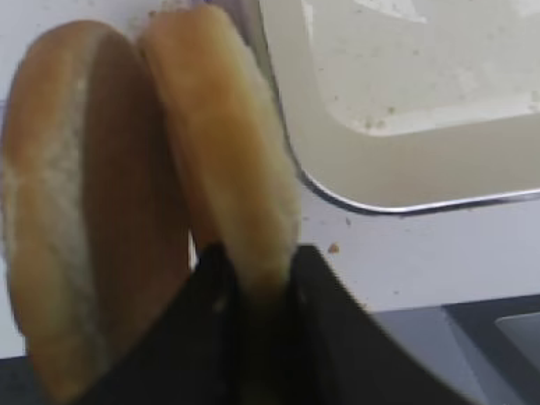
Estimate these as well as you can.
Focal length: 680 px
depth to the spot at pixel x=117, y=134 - 13.3 cm
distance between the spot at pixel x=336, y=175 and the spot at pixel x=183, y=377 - 10.9 cm
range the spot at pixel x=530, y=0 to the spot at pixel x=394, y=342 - 11.8 cm
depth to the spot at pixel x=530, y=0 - 16.9 cm
